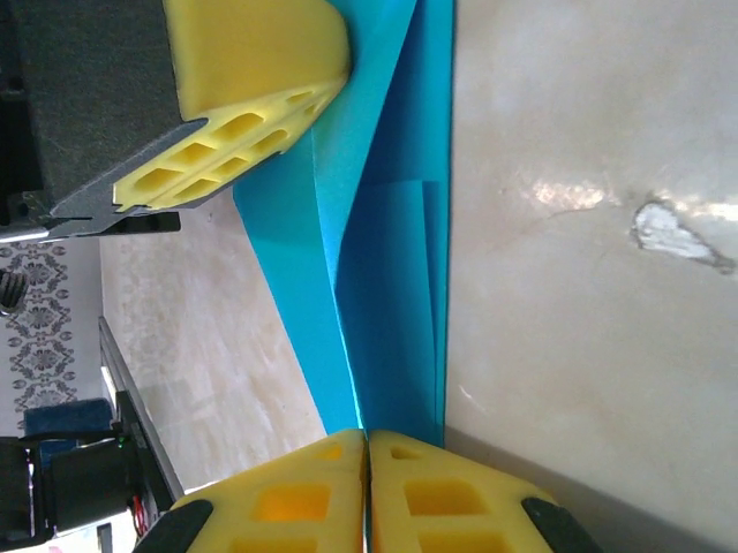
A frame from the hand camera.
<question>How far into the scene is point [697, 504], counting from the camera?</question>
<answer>0.05 m</answer>
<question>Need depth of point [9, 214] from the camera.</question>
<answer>0.10 m</answer>
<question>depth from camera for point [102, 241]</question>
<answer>0.56 m</answer>
